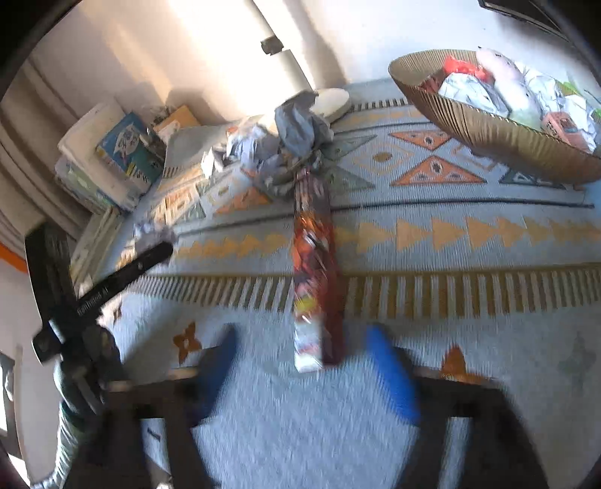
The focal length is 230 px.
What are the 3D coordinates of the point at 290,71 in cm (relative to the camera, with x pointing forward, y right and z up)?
(24.9, -1.8, 28.4)

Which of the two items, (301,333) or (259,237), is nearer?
(301,333)

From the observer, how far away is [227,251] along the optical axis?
208mm

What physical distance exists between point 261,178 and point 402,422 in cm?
23.6

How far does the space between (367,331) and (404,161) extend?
0.149 m

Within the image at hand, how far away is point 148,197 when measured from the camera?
1.449ft

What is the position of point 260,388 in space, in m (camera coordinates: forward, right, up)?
(0.132, -0.027, -0.077)

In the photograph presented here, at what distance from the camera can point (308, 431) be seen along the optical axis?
0.108m

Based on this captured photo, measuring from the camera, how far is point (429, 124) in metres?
0.189

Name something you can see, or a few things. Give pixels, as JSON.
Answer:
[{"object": "ribbed brown basket", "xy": [488, 132]}]

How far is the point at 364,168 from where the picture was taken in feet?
0.626

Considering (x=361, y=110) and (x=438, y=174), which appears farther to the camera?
(x=361, y=110)

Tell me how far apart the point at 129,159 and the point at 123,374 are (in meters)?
0.506

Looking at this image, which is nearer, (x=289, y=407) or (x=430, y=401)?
(x=430, y=401)

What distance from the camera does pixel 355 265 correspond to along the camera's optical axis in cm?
14.9

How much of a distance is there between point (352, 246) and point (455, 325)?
8.5 centimetres

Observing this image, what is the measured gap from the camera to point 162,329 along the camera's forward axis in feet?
0.644

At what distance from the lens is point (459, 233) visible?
127 mm
